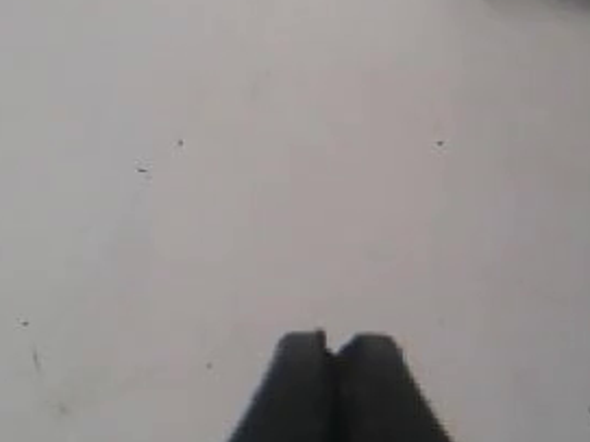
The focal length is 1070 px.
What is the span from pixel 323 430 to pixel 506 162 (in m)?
0.23

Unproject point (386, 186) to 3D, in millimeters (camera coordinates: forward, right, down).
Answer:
(310, 27, -10)

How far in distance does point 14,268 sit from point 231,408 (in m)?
0.07

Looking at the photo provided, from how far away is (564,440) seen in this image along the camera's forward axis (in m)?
0.25

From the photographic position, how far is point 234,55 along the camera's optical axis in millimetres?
353

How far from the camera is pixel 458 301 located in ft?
0.92

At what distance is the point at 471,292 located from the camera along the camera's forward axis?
0.929 feet

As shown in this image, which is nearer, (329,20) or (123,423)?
(123,423)

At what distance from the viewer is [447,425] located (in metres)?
0.26

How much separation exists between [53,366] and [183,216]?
5.7 centimetres

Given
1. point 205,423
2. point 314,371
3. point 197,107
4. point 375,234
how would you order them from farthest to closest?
point 197,107, point 375,234, point 205,423, point 314,371

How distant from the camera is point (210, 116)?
1.090ft

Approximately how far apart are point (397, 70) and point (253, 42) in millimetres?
50

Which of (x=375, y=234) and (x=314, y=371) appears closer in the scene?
(x=314, y=371)

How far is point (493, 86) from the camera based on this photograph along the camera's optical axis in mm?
340

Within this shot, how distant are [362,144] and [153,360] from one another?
0.311 feet

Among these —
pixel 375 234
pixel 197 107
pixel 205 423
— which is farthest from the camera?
pixel 197 107

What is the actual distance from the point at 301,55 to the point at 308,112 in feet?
0.09

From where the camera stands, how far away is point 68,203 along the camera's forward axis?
0.31 meters

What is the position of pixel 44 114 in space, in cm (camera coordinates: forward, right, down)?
(33.5, -7.8, -3.3)

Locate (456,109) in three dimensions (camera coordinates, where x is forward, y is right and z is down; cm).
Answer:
(33.2, 5.0, -3.5)

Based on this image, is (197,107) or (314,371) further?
(197,107)

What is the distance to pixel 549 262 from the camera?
0.29 metres
